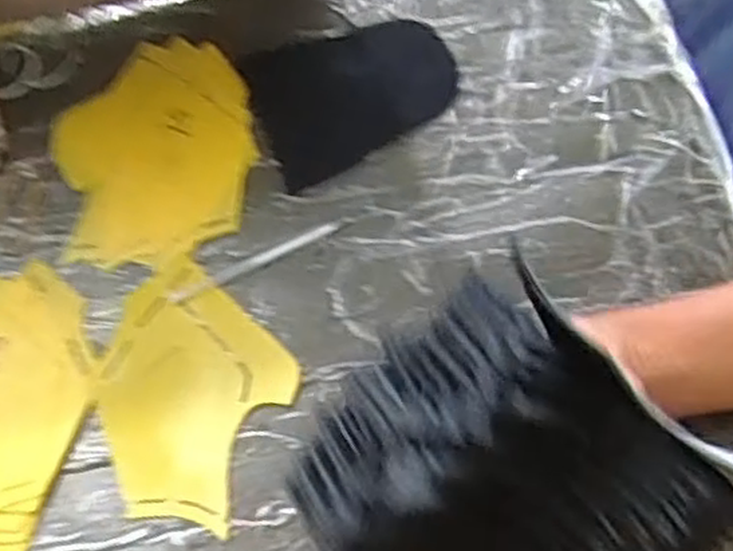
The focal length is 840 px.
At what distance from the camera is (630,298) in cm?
46.3

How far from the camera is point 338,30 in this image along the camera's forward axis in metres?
0.54

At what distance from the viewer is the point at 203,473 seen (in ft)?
1.42

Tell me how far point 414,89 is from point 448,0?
7.3 centimetres

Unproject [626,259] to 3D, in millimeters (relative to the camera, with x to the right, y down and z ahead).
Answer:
(144, -9, 469)

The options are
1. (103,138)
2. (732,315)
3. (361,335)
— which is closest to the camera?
(732,315)

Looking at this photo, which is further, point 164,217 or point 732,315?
point 164,217

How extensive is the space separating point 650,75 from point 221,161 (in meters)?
0.26

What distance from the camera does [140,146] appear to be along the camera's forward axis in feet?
1.65

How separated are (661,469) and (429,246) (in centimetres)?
24.4

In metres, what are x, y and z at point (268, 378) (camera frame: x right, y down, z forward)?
(-0.052, 0.055, 0.451)

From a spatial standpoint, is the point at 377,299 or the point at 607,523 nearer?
the point at 607,523

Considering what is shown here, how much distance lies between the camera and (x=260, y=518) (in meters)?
0.42

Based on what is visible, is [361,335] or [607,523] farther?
[361,335]

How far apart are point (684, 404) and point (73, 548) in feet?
1.00

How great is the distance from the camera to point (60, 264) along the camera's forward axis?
478mm

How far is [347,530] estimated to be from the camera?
0.24 metres

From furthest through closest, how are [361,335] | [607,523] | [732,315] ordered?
[361,335]
[732,315]
[607,523]

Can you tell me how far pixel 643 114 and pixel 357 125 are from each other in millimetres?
171

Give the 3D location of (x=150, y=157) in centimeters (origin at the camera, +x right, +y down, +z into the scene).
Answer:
(-12.9, -7.0, 50.1)

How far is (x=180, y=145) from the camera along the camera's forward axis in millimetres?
502

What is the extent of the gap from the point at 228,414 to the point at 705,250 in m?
0.28

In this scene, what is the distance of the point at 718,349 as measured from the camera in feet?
1.30
